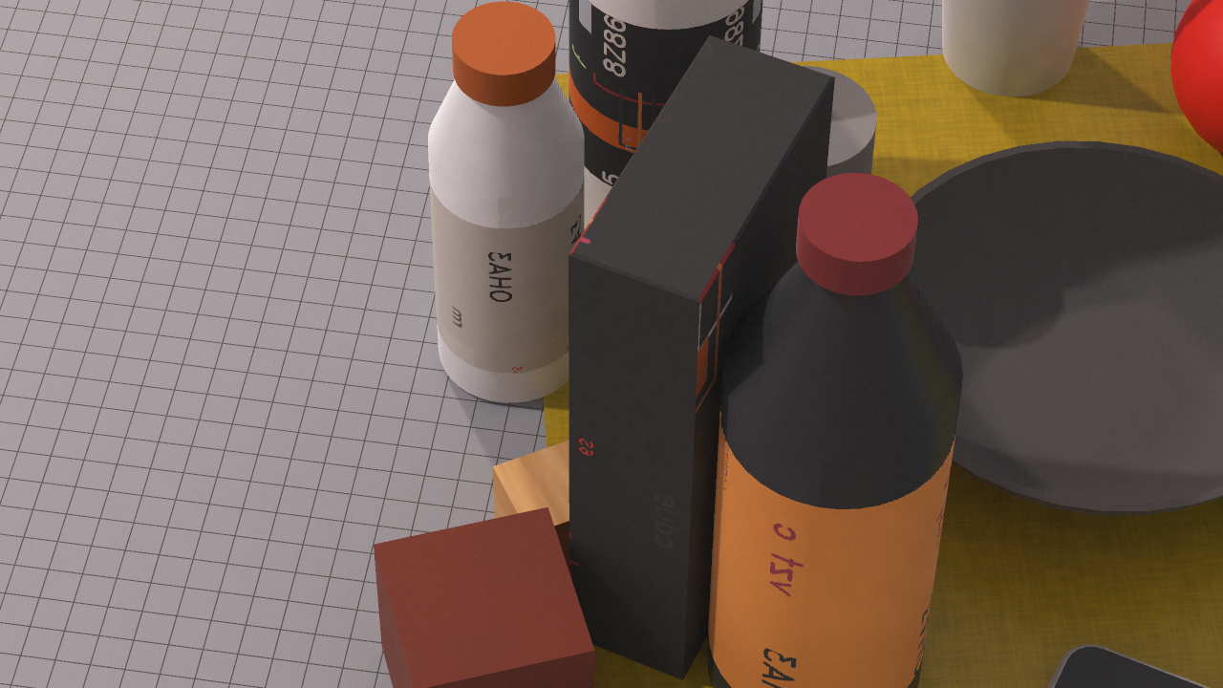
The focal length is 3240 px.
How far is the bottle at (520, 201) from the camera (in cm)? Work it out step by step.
Real span ≈ 4.6 cm
Edge pixels: (431, 204), (583, 200)
Span in pixels = sqrt((583 - 431)^2 + (204 - 200)^2) = 152 px
Depth = focal length * real span / span in pixels = 3240 * 4.6 / 152 = 98.1 cm
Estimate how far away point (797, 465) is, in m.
0.843
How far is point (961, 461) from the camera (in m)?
0.968
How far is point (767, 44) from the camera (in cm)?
113.2
